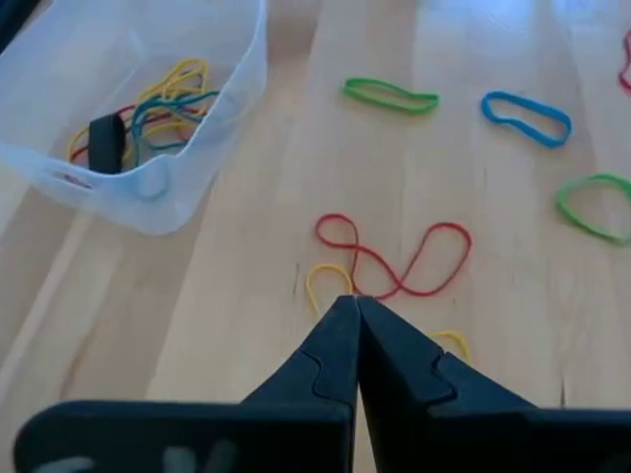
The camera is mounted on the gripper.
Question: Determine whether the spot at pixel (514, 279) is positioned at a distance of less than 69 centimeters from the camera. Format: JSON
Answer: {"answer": true}

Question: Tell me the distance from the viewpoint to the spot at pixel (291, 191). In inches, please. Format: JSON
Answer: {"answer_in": 12.3}

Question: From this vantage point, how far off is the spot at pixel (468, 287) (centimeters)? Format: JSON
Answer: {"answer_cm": 27.7}

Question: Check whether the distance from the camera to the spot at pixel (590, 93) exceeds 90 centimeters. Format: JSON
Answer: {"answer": false}

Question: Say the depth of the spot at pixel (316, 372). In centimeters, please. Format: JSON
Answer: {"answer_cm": 6.6}

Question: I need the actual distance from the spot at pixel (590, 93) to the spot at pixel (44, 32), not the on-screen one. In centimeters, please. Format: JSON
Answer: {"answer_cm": 49.8}

